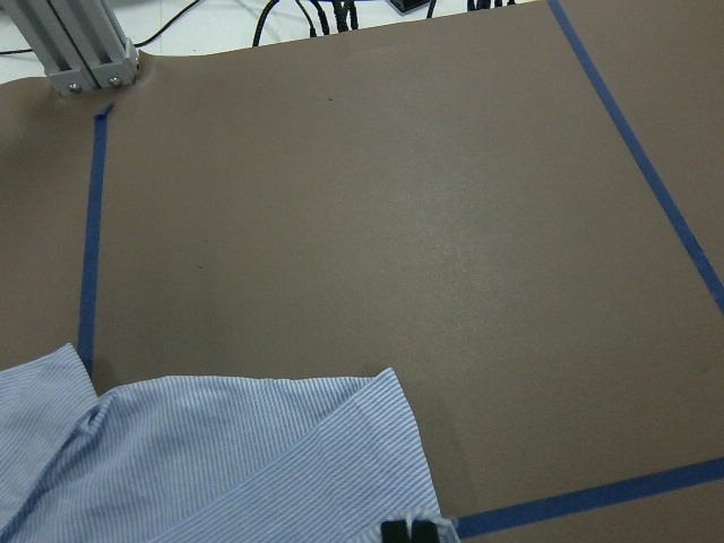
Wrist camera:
[INFO] far object the point at (x=209, y=498) vs the point at (x=457, y=160): the point at (x=457, y=160)
[INFO] point-to-point distance the point at (x=309, y=321)–the point at (x=1, y=115): 32.3cm
[INFO] depth margin the point at (x=1, y=115) over the point at (x=309, y=321): 9.9cm
[INFO] depth difference (the point at (x=453, y=270) farther than the point at (x=398, y=445)): 6.5cm
[INFO] the point at (x=569, y=332) z-depth: 32.1cm
